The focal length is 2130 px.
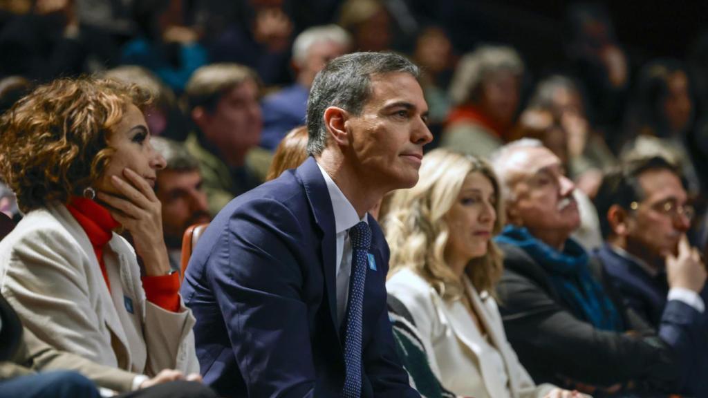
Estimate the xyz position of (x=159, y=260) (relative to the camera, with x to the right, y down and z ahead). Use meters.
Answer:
(-0.44, 0.14, 4.80)

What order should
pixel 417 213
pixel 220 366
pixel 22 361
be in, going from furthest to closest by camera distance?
1. pixel 417 213
2. pixel 220 366
3. pixel 22 361

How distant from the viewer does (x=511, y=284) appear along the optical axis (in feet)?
24.8

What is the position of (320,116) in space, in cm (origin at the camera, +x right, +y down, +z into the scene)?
(-8, -21, 539)

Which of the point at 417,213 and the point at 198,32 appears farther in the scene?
the point at 198,32

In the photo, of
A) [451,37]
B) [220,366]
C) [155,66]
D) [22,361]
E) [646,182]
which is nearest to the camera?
[22,361]

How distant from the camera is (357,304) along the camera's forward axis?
5.21 m

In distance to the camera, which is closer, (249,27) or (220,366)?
(220,366)

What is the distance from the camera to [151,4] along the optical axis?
12.4 metres

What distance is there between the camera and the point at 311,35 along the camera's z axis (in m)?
11.9

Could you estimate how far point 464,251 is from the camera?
23.0 feet

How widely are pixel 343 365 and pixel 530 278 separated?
2.67 meters

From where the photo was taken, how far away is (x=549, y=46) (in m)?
19.1

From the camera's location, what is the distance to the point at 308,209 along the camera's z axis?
512 cm

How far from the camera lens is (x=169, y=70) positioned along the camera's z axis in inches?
468

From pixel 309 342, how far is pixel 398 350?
133 cm

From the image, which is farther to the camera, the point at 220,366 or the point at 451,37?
the point at 451,37

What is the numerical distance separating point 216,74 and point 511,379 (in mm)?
3367

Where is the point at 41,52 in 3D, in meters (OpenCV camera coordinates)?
(-1.50, -0.70, 10.27)

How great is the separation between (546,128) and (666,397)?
4.19m

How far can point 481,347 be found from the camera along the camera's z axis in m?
6.82

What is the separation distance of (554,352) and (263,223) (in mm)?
2644

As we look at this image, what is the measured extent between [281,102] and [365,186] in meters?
5.98
